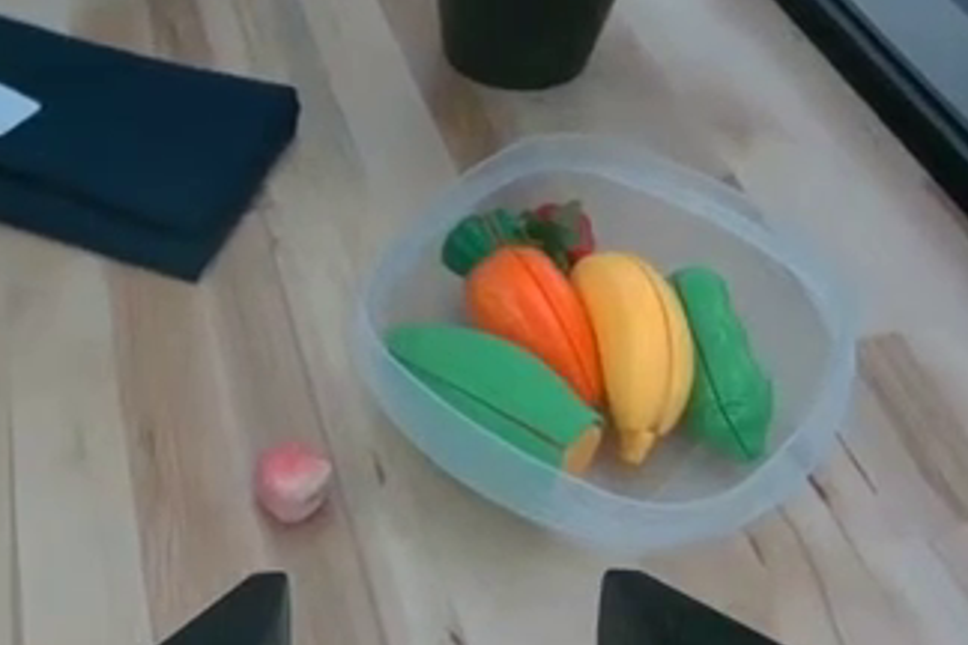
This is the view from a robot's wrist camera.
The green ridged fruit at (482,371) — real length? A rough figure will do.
81 millimeters
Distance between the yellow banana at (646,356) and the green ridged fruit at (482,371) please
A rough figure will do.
65 millimeters
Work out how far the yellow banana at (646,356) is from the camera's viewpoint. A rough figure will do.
359 millimeters
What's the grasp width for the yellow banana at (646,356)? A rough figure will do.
35 millimeters
